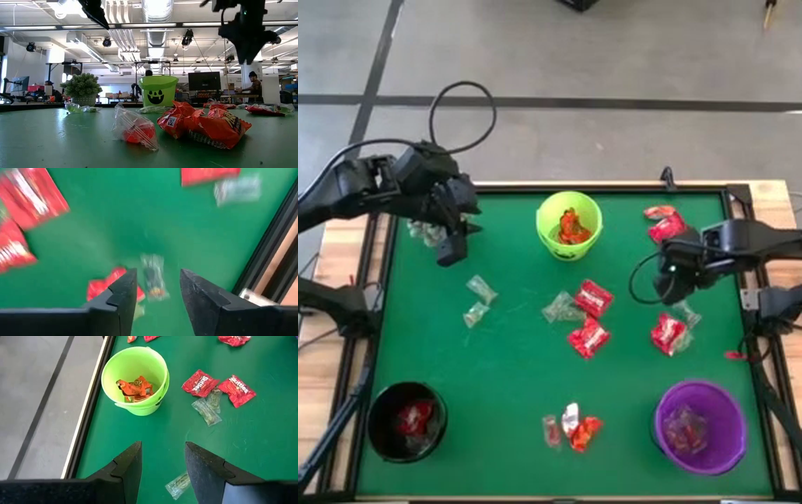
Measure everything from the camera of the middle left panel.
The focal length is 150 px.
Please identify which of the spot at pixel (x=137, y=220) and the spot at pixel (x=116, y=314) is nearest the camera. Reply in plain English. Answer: Comparing the spot at pixel (x=137, y=220) and the spot at pixel (x=116, y=314), the smaller distance from the camera belongs to the spot at pixel (x=116, y=314).
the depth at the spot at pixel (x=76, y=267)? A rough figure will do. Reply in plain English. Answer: The spot at pixel (x=76, y=267) is at a depth of 9 inches.
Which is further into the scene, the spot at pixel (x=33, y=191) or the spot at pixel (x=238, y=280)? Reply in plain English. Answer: Of the spot at pixel (x=33, y=191) and the spot at pixel (x=238, y=280), the camera is farther from the spot at pixel (x=238, y=280).
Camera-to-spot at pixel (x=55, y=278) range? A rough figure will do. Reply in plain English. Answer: In this image, the depth of the spot at pixel (x=55, y=278) is roughly 9 inches.
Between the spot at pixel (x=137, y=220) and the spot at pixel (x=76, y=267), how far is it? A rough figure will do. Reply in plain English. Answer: Taking depth into account, the spot at pixel (x=76, y=267) and the spot at pixel (x=137, y=220) are 5 inches apart.
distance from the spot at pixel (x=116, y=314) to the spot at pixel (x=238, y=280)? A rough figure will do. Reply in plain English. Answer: The distance from the spot at pixel (x=116, y=314) to the spot at pixel (x=238, y=280) is 10 inches.
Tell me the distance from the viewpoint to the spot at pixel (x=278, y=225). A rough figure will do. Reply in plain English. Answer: The depth at the spot at pixel (x=278, y=225) is 9 inches.
